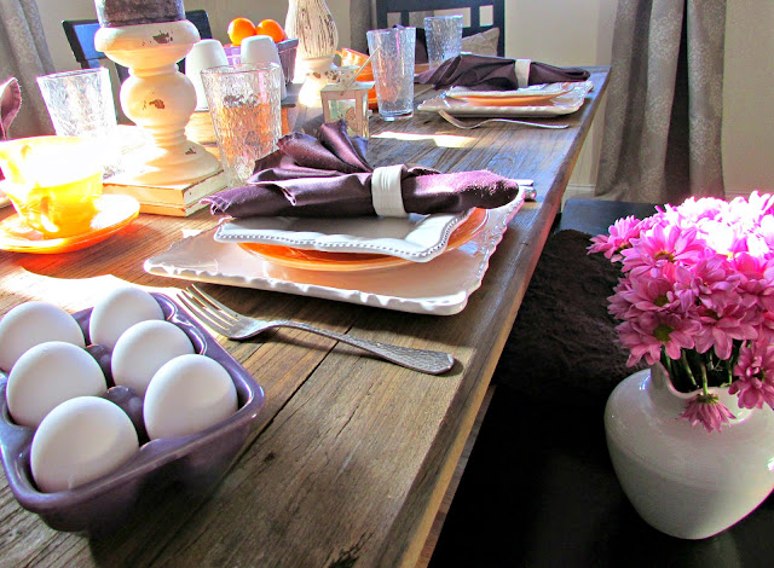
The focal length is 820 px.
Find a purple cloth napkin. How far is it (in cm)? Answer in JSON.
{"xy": [348, 183], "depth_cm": 67.1}
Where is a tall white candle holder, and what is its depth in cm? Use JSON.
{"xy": [157, 100], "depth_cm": 86.9}
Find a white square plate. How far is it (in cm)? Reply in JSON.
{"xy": [344, 287], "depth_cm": 62.4}
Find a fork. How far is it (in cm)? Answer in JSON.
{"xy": [255, 326], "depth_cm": 59.0}
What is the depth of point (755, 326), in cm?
62.9
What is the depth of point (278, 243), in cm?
63.7
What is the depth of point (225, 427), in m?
0.428
